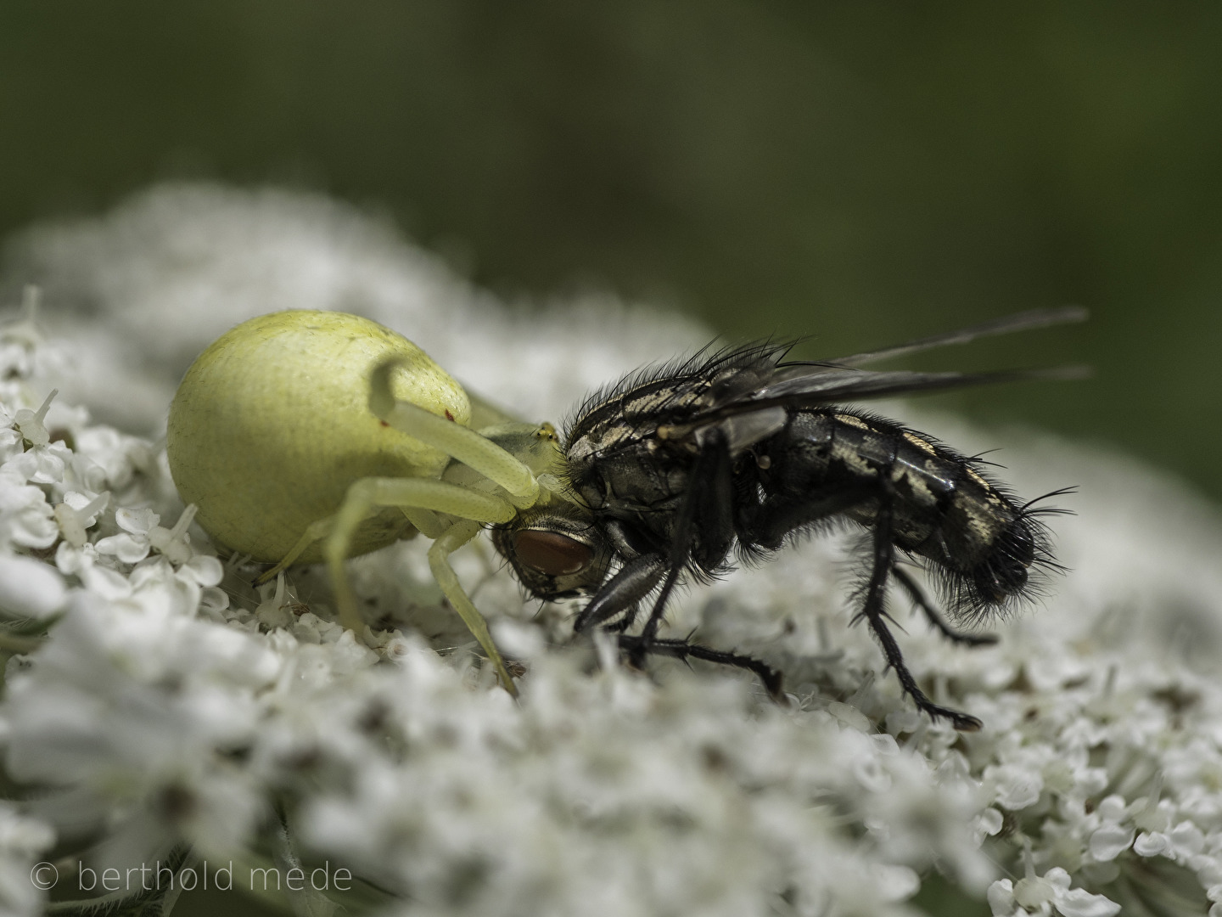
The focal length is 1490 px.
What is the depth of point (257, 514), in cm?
3.1
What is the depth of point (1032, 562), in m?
0.03
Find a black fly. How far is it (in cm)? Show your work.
Location: (777, 489)
Opposite edges: (494, 533), (1051, 509)
Span in pixels = sqrt((1051 - 494)^2 + (533 - 509)^2) = 558 px
Physical span ≈ 1.2 cm
Depth = focal length * physical span / span in pixels = 1490 * 1.2 / 558 = 3.2 cm
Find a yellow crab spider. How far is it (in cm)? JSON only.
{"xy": [346, 453], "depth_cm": 3.1}
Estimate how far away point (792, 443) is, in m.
0.03
